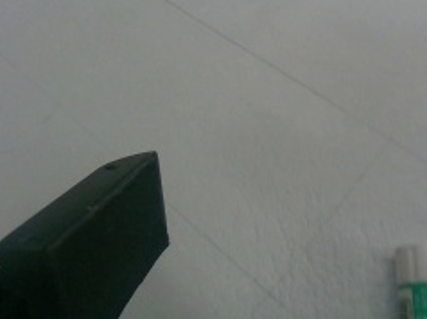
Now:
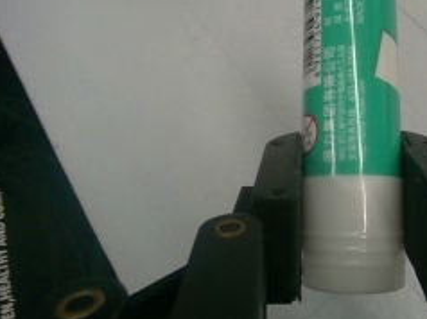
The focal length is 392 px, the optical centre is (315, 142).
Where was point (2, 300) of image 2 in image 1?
out of view
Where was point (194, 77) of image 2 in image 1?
[51, 157]
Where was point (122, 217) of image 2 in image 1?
out of view
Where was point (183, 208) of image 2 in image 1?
hidden
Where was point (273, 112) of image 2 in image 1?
hidden
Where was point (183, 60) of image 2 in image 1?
[38, 142]
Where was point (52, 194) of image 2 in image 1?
out of view
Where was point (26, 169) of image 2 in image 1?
out of view
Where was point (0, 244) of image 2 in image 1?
out of view
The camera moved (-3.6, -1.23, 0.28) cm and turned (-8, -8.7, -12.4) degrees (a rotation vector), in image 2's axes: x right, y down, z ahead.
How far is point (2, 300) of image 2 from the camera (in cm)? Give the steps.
Same point in image 1: out of view, so can't triangulate
Depth by eye ≈ 20.7 cm
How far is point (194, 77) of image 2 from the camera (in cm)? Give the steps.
Same point in image 1: (51, 157)
Lens distortion: small
Without the rotation = (51, 157) rotated by (8, 8.7, 12.4) degrees = (135, 56)
Shift in x = 135 - 194 = -59 px
Pixels from centre = 135 - 315 = -180 px
Depth = (focal length * move right - pixels from centre * move ahead) / shift = (392 * (-3.6) - (-180) * 0.28) / (-59) = (-1411.2 - (-50.4)) / (-59) = -1360.8 / (-59) = 23.1 cm
